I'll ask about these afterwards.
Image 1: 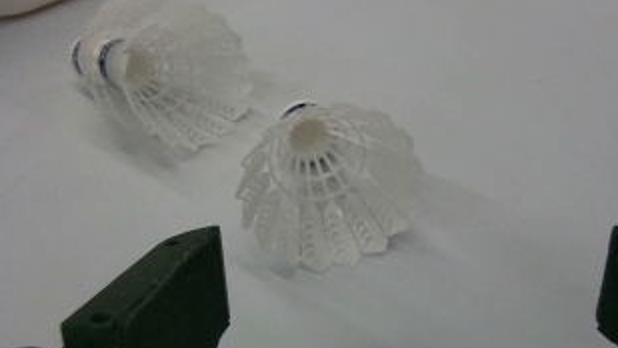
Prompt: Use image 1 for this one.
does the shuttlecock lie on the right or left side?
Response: left

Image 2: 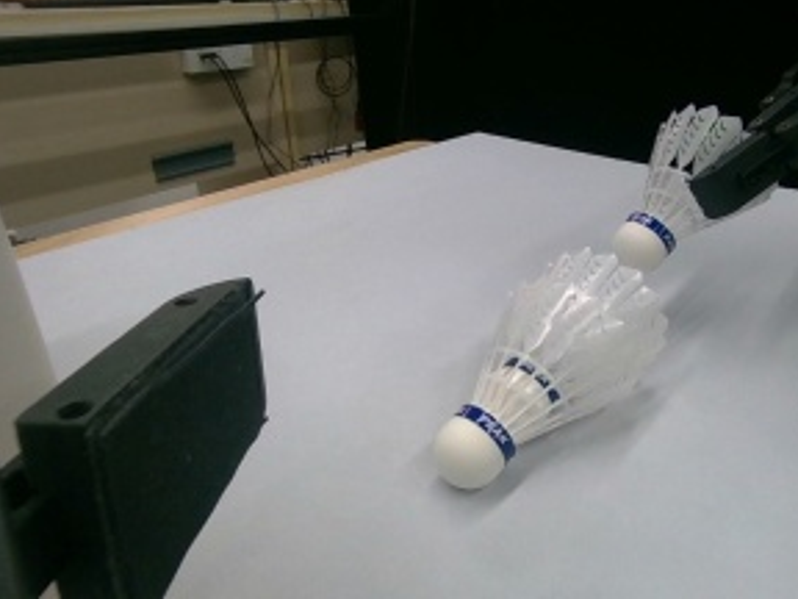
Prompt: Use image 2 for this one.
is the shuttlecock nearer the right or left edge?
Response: right

